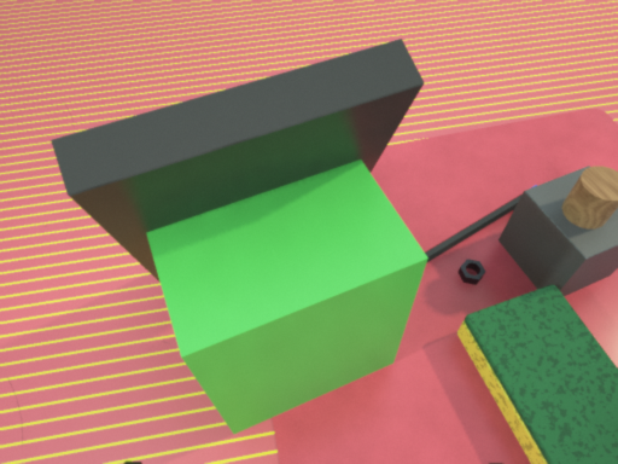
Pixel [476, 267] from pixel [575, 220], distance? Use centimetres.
Around 7.6 centimetres
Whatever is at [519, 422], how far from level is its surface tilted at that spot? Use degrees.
Around 89°
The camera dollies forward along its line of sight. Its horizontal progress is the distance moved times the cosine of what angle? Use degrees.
Around 55°
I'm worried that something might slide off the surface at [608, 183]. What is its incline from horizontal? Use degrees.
Around 0°
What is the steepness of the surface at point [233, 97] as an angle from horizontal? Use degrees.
Around 21°
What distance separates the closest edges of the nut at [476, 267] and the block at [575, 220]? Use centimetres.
Around 2.9 centimetres
